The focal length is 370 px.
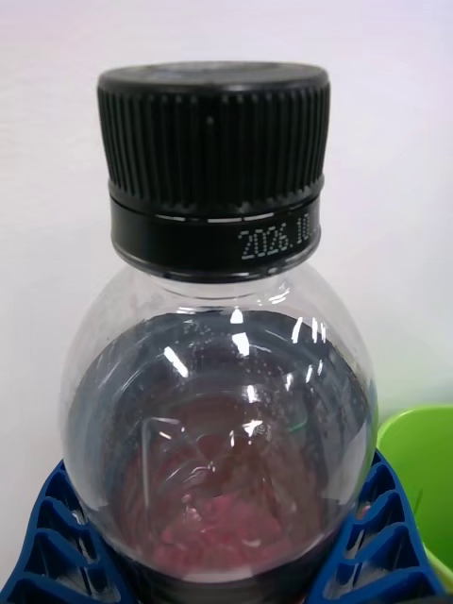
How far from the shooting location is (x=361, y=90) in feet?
0.646

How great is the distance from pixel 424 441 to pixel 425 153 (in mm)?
230

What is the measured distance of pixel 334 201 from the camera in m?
0.217

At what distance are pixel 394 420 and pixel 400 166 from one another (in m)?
0.191

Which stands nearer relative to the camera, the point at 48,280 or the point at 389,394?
the point at 48,280

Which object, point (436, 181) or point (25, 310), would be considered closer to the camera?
point (25, 310)

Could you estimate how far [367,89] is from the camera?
0.648 feet

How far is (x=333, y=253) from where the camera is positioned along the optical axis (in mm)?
231

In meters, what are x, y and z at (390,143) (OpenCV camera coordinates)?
(0.096, -0.093, 0.214)

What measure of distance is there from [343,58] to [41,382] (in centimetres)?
23.1

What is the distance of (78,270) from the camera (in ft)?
0.600

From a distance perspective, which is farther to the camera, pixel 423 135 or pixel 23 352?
pixel 423 135

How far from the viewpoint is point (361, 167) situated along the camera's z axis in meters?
0.214

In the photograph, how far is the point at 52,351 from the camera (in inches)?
7.59

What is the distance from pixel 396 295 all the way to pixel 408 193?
7.2 cm

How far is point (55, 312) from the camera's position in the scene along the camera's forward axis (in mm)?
186

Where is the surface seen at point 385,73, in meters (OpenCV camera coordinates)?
(0.086, -0.124, 0.198)

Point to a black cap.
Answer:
(214, 159)
